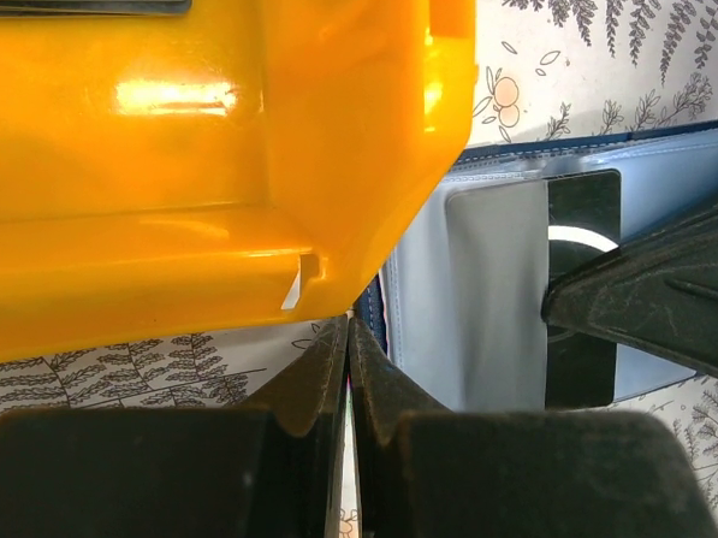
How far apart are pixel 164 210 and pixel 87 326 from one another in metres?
0.042

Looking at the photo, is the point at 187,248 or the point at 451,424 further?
the point at 187,248

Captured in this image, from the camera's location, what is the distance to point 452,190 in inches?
5.78

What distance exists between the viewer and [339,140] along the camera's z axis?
8.5 cm

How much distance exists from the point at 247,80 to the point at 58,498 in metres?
0.113

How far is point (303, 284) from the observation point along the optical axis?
0.098 meters

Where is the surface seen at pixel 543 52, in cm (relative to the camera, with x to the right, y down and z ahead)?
(6.3, -7.4, 16.1)

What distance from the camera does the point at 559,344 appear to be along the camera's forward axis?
0.170 m

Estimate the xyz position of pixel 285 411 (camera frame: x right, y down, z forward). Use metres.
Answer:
(-0.012, 0.023, 0.076)

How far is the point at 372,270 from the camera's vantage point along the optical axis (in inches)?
3.73

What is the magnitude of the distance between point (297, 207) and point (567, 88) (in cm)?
11.8

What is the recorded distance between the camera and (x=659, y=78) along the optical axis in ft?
0.611

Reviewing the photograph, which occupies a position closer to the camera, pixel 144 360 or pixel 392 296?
pixel 144 360

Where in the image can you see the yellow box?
[158,160]

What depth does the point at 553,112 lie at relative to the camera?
168 millimetres

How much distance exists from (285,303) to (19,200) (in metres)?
0.067

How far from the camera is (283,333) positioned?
5.67 inches

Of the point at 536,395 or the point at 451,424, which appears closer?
the point at 451,424
